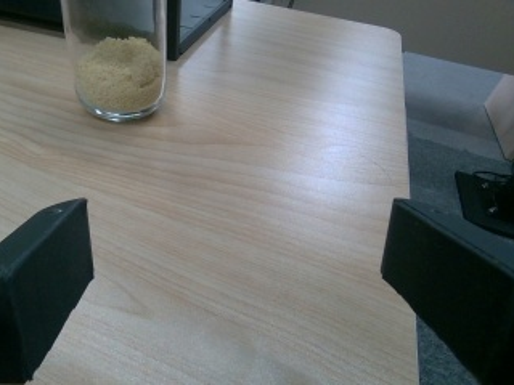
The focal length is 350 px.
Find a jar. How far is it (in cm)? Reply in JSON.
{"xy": [114, 28], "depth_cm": 19.0}
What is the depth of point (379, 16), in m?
1.326
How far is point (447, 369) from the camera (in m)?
0.786
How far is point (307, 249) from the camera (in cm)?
16.6
